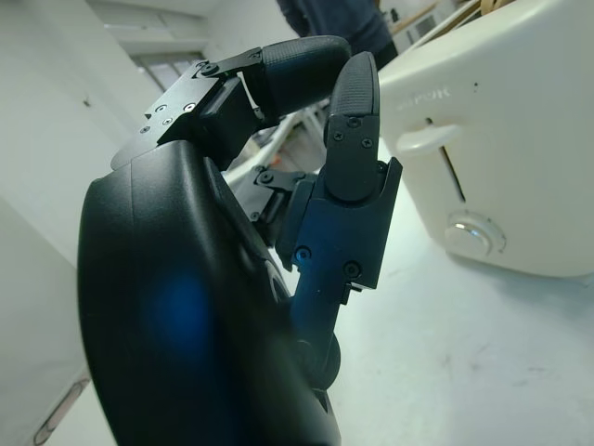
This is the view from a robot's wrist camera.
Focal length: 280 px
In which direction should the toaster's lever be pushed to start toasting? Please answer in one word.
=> Down
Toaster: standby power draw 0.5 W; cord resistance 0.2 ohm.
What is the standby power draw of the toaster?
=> 0.5 W
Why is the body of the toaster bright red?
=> It is not red; it is cream-white.
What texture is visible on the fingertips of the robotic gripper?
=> Fine ridged texture
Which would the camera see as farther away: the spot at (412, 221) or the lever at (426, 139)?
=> spot at (412, 221)
